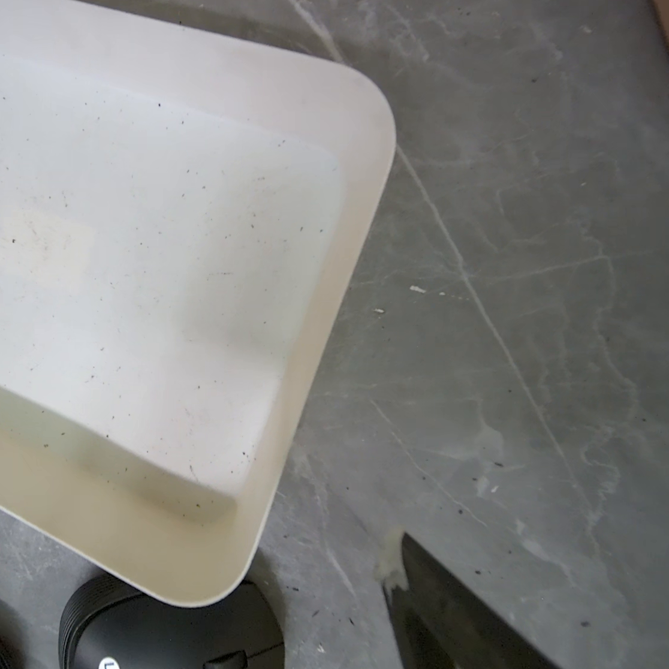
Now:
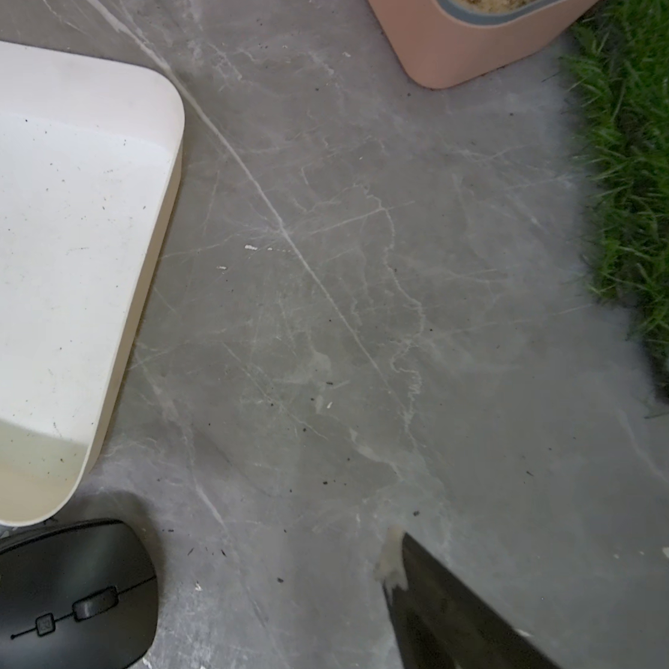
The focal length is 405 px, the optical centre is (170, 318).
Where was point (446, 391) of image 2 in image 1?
[651, 494]
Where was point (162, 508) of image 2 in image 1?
[288, 566]
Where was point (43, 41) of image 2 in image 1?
[172, 0]
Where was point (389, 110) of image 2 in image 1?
[637, 117]
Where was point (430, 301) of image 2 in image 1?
[649, 383]
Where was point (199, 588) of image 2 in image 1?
[322, 650]
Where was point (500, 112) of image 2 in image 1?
out of view
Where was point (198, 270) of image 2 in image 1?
[349, 310]
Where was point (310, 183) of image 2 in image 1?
[507, 213]
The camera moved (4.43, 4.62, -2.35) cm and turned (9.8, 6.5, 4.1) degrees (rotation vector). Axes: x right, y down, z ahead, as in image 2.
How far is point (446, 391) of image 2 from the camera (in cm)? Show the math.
Same point in image 1: (651, 494)
Lens distortion: small, but non-square pixels can throw off triangulation
Depth: about 18.5 cm
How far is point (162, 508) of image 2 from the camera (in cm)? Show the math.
Same point in image 1: (288, 566)
Lens distortion: small, but non-square pixels can throw off triangulation
Depth: about 18.8 cm
